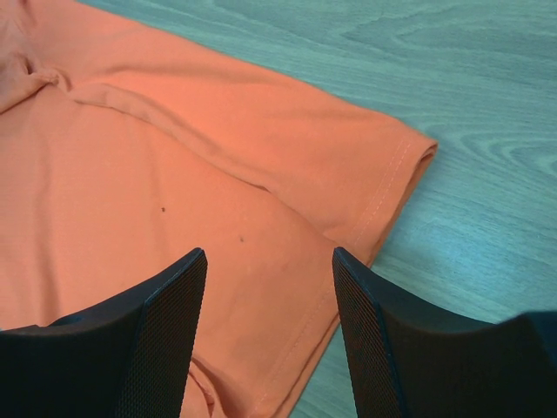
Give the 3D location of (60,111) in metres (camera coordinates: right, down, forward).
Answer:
(-0.230, -0.105, 0.356)

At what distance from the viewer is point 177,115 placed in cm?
29.7

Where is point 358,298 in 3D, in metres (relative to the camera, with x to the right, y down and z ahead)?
(0.024, 0.026, 0.105)

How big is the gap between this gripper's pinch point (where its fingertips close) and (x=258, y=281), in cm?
11.0

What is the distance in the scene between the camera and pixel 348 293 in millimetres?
120

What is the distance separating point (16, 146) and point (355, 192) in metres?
0.371

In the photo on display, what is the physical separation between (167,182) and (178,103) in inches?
2.75

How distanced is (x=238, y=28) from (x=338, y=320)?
0.826 feet

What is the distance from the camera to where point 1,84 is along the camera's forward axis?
15.39 inches

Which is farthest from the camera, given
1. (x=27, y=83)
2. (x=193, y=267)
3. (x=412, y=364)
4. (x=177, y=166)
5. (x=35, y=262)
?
(x=27, y=83)

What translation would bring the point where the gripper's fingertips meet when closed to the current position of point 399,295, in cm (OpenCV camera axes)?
(3.7, 0.3, -5.7)

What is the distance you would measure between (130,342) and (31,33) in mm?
460

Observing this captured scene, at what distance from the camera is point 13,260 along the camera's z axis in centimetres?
34.3

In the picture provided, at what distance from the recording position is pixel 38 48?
37.9cm

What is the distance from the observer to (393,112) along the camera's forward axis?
9.37 inches

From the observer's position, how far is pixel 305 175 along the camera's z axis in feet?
0.820

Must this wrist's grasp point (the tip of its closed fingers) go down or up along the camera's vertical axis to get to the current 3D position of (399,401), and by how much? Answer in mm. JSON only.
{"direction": "down", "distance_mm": 19}

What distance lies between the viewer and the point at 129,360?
77 millimetres

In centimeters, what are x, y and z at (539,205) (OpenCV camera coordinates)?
(15.2, -0.4, 20.0)

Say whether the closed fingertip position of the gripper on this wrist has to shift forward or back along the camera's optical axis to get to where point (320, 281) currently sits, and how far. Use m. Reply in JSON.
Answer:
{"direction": "forward", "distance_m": 0.088}

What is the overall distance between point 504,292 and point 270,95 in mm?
208

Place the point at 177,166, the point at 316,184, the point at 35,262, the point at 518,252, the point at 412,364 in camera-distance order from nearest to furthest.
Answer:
the point at 412,364 < the point at 518,252 < the point at 316,184 < the point at 177,166 < the point at 35,262

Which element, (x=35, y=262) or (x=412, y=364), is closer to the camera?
(x=412, y=364)

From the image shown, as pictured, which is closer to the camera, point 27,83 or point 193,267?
point 193,267

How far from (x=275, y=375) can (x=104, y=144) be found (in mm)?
258

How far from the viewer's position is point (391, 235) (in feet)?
0.746

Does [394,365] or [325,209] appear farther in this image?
[325,209]
